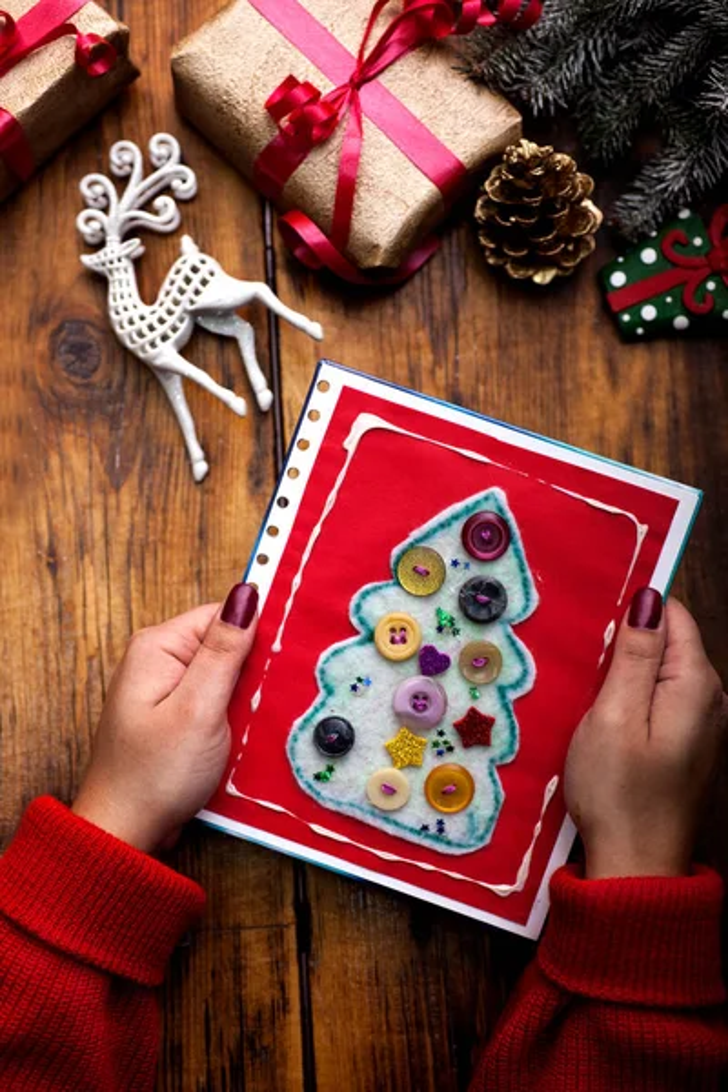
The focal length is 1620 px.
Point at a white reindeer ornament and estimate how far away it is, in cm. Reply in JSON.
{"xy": [179, 286], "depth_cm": 68.5}
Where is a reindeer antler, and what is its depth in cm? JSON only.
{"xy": [137, 192], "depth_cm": 69.4}
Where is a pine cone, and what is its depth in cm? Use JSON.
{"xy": [537, 213], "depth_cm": 68.0}
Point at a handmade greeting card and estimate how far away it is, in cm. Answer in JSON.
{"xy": [432, 641], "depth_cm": 68.3}
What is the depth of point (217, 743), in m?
0.659
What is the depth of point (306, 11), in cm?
68.2
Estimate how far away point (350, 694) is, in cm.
68.1
